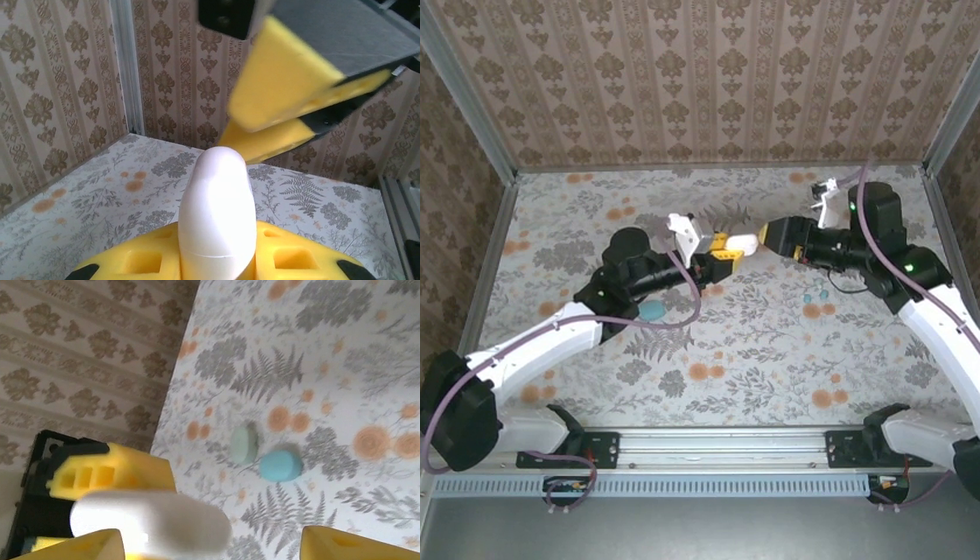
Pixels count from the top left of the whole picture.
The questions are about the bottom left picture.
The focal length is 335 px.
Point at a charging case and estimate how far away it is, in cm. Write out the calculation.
Pixel: (280, 465)
Endpoints: (259, 465), (302, 465)
Size in pixels = 302 - 259 = 43 px
True size ~ 5.9 cm
Distance = focal length * true size / size in pixels = 335 * 5.9 / 43 = 46.0 cm
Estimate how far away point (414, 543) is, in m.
0.325
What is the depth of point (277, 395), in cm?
51.9
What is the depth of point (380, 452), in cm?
37.4
